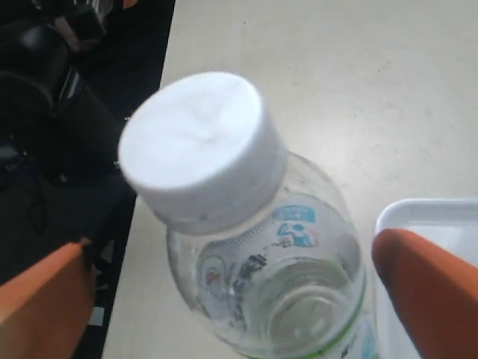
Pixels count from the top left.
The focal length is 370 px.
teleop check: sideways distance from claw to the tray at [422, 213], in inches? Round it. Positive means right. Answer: +6
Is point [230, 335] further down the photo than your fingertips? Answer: yes
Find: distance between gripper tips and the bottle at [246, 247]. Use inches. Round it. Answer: 1
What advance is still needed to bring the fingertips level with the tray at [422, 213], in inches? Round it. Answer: 6
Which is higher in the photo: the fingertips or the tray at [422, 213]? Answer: the tray at [422, 213]
